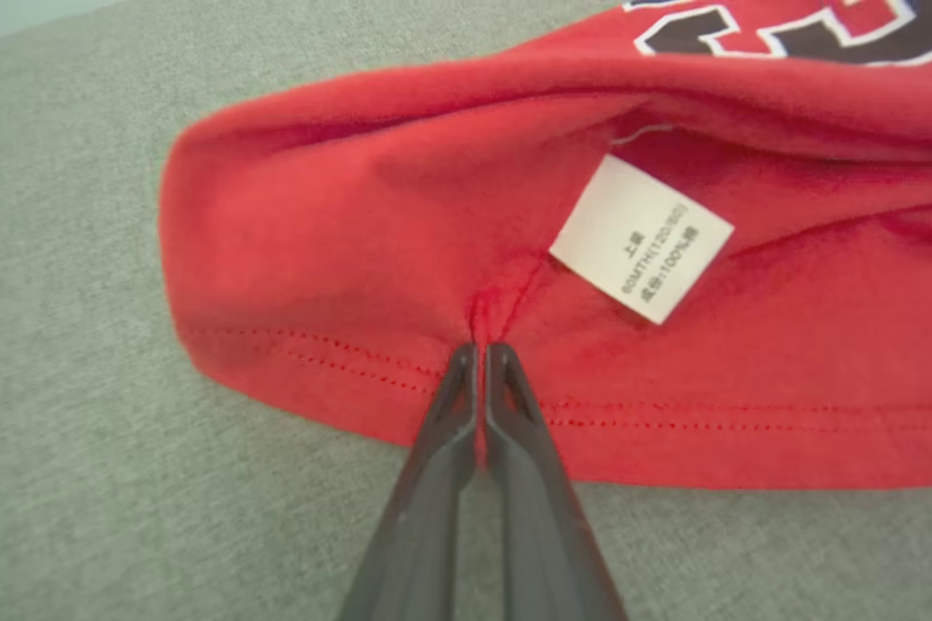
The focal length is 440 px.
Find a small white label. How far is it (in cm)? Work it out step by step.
Pixel: (640, 241)
Edges: (578, 201), (698, 277)
Apparent span = √((698 - 578)² + (277 - 201)²) = 142 px
Physical span ≈ 2.9 cm
Distance from the camera = focal length · physical span / apparent span = 440 · 2.9 / 142 = 9.0 cm
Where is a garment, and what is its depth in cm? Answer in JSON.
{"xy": [843, 367], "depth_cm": 9.5}
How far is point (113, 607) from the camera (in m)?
0.080
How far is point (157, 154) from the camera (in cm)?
12.4
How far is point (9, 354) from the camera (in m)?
0.099
